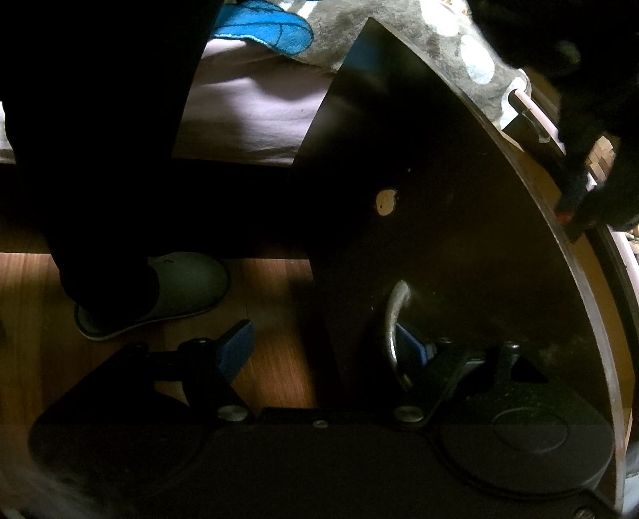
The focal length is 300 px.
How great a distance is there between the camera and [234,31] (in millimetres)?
194

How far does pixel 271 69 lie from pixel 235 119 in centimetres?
6.3

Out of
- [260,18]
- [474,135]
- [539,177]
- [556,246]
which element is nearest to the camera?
[556,246]

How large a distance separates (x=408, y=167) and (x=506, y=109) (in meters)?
0.39

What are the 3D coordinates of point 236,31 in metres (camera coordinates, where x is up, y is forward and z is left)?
(0.199, 0.194, 0.075)

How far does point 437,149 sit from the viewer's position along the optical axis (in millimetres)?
134

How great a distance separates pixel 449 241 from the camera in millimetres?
131

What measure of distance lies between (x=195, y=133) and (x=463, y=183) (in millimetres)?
258

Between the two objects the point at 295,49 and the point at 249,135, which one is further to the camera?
the point at 249,135

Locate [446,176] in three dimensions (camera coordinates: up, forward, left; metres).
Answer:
(0.040, 0.130, -0.059)

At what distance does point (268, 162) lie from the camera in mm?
329

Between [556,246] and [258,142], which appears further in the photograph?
[258,142]

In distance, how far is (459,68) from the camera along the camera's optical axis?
298 mm

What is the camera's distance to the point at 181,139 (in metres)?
0.27

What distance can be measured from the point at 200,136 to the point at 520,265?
0.29 metres

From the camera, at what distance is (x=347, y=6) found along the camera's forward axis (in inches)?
8.43

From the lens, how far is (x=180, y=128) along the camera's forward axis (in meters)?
0.25

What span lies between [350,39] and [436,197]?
218mm

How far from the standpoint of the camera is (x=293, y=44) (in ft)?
0.69

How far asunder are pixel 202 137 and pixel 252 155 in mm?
62

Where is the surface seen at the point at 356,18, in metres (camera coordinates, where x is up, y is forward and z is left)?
(0.244, 0.225, -0.034)

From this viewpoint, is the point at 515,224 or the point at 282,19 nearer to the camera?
the point at 515,224

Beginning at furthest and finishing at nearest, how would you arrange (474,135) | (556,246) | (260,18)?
(260,18)
(474,135)
(556,246)
